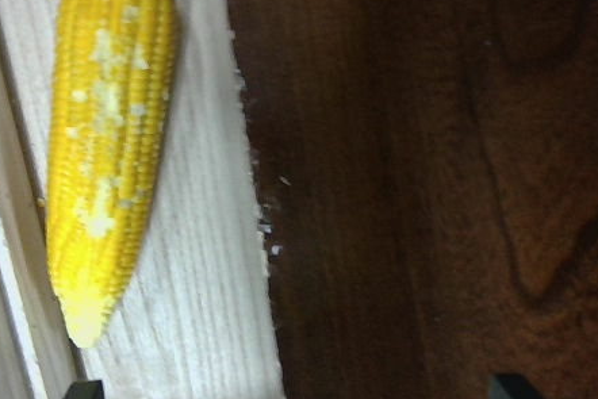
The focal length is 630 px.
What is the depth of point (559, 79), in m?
0.217
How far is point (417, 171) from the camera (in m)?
0.223
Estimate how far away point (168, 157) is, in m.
0.311
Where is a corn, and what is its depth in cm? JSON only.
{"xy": [118, 15], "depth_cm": 25.3}
